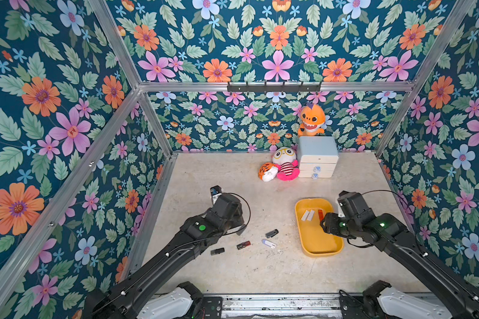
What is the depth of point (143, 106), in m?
1.02
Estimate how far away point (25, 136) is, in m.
0.53
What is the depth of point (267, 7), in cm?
74.1
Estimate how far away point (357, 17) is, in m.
0.77
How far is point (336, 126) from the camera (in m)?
1.14
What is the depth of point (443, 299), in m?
0.44
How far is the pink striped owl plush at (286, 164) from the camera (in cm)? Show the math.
Edge pixels: (282, 146), (289, 181)
True size ≈ 18.3 cm
Size in pixels = sqrt((289 - 282)^2 + (181 - 146)^2) = 36 px
Focal length ≈ 220 px
Depth = focal length * true size / size in pixels = 220 * 18.3 / 36 = 111.8 cm
